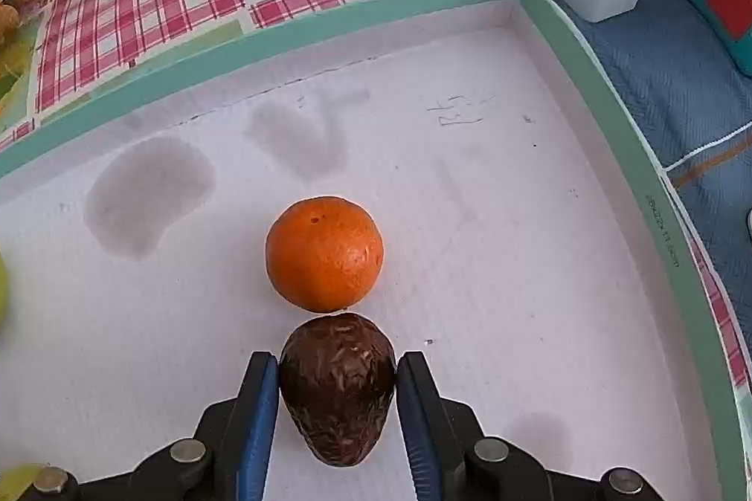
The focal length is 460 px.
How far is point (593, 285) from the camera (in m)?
0.142
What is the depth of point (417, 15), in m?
0.162
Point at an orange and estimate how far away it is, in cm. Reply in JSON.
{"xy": [324, 249], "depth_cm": 12.7}
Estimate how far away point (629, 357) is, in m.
0.133
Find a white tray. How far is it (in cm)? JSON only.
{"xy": [522, 272], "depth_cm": 14.7}
